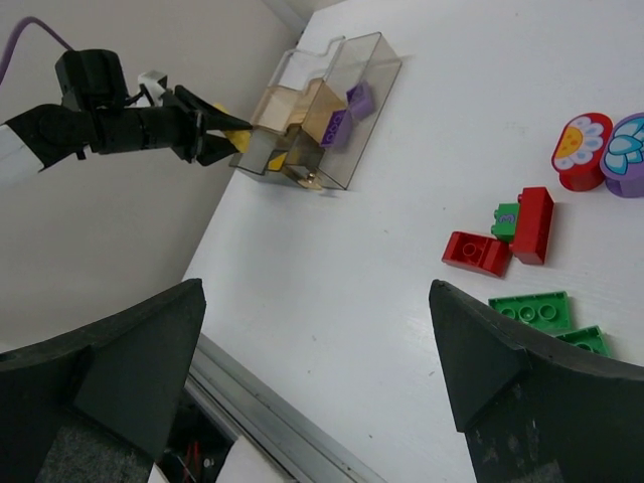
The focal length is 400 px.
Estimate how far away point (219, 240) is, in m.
0.737
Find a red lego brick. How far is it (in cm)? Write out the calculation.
Pixel: (486, 256)
Opposite edges: (447, 245), (508, 261)
Apparent size = √((508 - 447)² + (261 - 245)²) = 63 px
Actual size ≈ 5.8 cm
Distance from the camera = focal length · actual size / apparent size = 400 · 5.8 / 63 = 36.8 cm
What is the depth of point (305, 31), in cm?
85.5
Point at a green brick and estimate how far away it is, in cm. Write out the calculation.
Pixel: (506, 215)
Opposite edges: (501, 240), (508, 203)
Apparent size = √((508 - 501)² + (240 - 203)²) = 38 px
Actual size ≈ 3.5 cm
Distance from the camera = focal length · actual size / apparent size = 400 · 3.5 / 38 = 36.8 cm
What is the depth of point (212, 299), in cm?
67.8
